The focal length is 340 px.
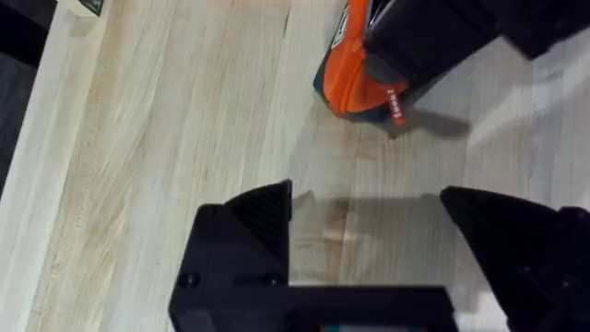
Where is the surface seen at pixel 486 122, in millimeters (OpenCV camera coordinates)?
(166, -41, 287)

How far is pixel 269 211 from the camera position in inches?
6.52

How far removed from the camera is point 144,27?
39.4 cm

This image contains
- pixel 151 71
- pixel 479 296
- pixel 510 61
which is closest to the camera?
pixel 479 296

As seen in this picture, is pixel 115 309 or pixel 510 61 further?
pixel 115 309

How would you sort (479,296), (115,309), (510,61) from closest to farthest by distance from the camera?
(479,296)
(510,61)
(115,309)

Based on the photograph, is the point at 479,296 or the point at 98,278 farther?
the point at 98,278

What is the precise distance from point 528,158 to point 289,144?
0.667 ft

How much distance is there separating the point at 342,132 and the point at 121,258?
0.257 meters

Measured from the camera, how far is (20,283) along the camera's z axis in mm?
367

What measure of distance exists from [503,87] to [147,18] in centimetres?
38.4

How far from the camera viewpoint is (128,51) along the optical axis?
1.290ft

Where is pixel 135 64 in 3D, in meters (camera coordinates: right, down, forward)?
(-0.180, -0.122, 0.387)

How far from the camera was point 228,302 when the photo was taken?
113 mm

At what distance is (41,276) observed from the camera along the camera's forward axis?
0.363 metres

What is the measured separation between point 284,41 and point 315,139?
0.111 metres

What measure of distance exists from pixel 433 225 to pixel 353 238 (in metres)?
0.067

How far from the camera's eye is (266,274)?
12.6cm

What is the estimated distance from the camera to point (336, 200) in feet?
0.996

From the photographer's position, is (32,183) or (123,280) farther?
(32,183)

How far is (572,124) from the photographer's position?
0.891ft

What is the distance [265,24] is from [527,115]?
26.2 centimetres

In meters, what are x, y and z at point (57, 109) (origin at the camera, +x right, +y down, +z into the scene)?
(-0.281, -0.073, 0.402)
